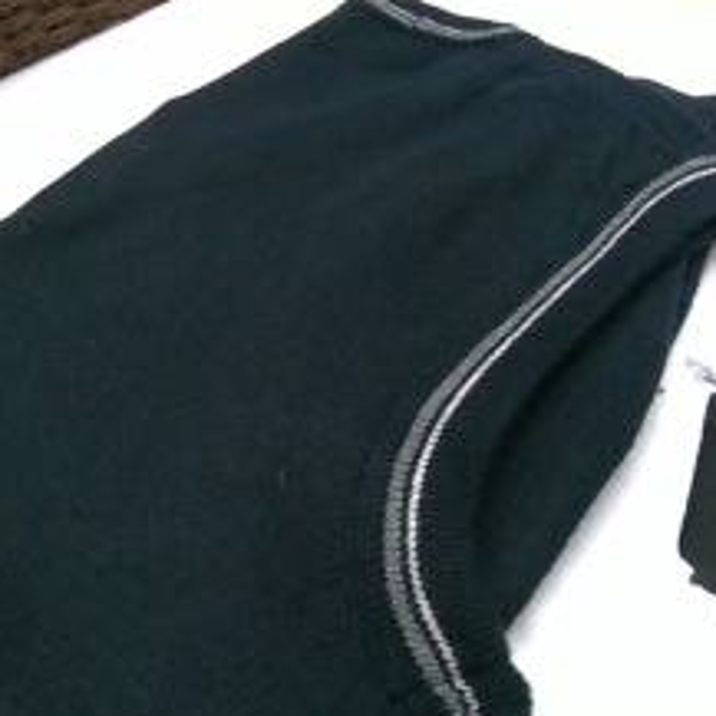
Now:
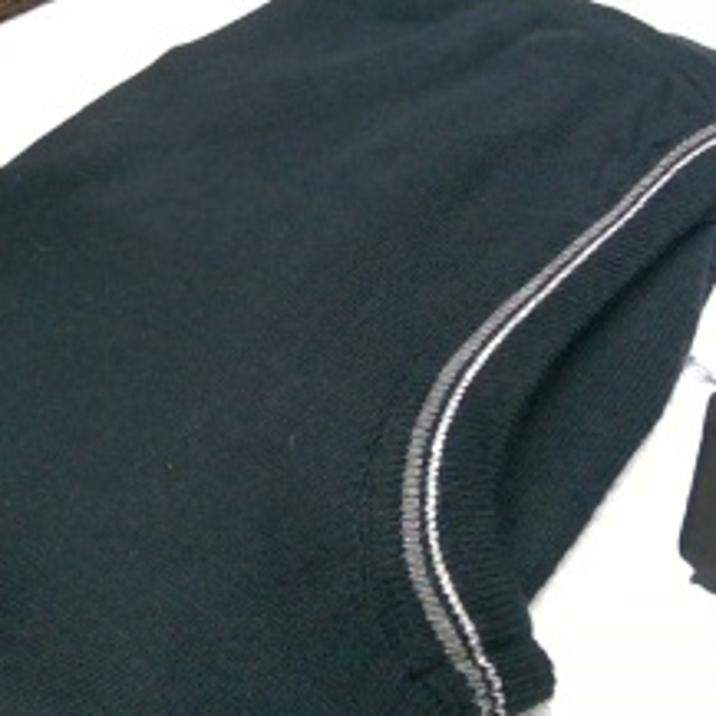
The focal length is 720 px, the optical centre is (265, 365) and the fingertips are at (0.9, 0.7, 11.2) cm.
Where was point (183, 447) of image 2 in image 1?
[179, 485]
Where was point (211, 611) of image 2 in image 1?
[205, 640]
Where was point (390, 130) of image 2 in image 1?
[375, 176]
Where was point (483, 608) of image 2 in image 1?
[460, 634]
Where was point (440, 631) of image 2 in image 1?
[419, 657]
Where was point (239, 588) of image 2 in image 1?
[231, 619]
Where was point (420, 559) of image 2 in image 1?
[401, 588]
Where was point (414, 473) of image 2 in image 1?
[395, 506]
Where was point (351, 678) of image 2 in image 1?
[335, 702]
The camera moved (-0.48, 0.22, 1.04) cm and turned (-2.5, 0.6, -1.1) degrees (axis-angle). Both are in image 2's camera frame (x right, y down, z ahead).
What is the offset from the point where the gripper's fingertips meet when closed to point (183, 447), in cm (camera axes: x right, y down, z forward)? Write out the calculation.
Match in image 1: (179, 485)
Lens distortion: small
Without the rotation = (179, 485) rotated by (2.5, -0.6, 1.1) degrees = (170, 451)
Parallax in x = 170 - 183 = -13 px
Pixels from centre = 170 - 265 = -95 px
Depth = (focal length · move right - pixels from centre · move ahead) / parallax = (720 · (-0.48) - (-95) · 1.04) / (-13) = (-345.6 - (-98.8)) / (-13) = -246.8 / (-13) = 19.0 cm
Right of the camera = (x - centre x) · depth / focal length = (183 - 265) · 19.0 / 720 = -2.2 cm
Down from the camera = (y - centre y) · depth / focal length = (447 - 365) · 19.0 / 720 = 2.2 cm
From the fingertips = (right, down, depth) - fingertips = (-2.2, 2.2, 19.0) - (0.9, 0.7, 11.2) = (-3.1, 1.5, 7.8) cm
Between the fingers? no
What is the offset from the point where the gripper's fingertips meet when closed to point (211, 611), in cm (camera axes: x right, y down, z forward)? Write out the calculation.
Match in image 1: (205, 640)
Lens distortion: small
Without the rotation = (205, 640) rotated by (2.5, -0.6, 1.1) degrees = (193, 604)
Parallax in x = 193 - 211 = -18 px
Pixels from centre = 193 - 265 = -72 px
Depth = (focal length · move right - pixels from centre · move ahead) / parallax = (720 · (-0.48) - (-72) · 1.04) / (-18) = (-345.6 - (-74.88)) / (-18) = -270.72 / (-18) = 15.0 cm
Right of the camera = (x - centre x) · depth / focal length = (211 - 265) · 15.0 / 720 = -1.1 cm
Down from the camera = (y - centre y) · depth / focal length = (611 - 365) · 15.0 / 720 = 5.1 cm
From the fingertips = (right, down, depth) - fingertips = (-1.1, 5.1, 15.0) - (0.9, 0.7, 11.2) = (-2.0, 4.4, 3.8) cm
Between the fingers? no
